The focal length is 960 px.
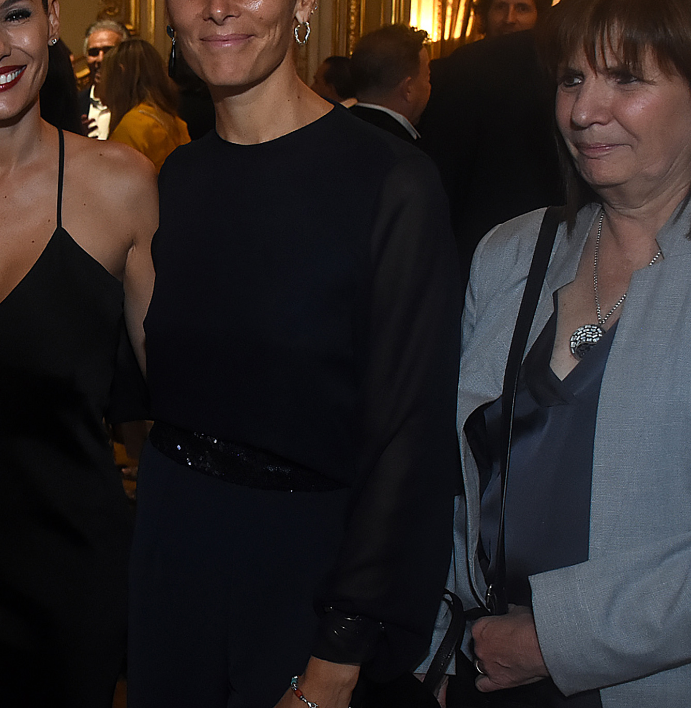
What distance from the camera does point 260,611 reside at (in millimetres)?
1287

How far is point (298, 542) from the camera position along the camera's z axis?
128 centimetres

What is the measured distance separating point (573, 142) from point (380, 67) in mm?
2289

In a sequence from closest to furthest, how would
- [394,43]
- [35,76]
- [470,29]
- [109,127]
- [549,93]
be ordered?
[35,76] → [549,93] → [394,43] → [109,127] → [470,29]

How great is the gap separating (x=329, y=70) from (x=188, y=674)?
16.3 feet

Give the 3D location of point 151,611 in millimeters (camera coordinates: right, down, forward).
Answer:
(-276, 366, 1370)

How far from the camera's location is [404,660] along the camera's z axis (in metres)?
1.23

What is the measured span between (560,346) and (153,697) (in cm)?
75

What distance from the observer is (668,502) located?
1.16 m

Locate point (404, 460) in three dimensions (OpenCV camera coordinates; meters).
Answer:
(0.07, 0.13, 1.20)

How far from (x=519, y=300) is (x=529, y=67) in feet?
3.71

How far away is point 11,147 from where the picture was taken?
5.13 ft

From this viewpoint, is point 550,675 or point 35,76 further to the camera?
point 35,76

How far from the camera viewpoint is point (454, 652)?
130 cm

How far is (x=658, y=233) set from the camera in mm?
1236

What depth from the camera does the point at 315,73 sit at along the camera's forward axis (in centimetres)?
681

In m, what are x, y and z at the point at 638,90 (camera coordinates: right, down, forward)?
(0.36, -0.32, 1.19)

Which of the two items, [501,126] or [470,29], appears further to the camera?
[470,29]

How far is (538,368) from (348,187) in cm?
34

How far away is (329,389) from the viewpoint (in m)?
1.26

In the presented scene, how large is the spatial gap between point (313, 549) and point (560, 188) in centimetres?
76

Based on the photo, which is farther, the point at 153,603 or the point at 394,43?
the point at 394,43

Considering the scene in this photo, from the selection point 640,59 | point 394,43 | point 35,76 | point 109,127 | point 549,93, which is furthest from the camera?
point 109,127
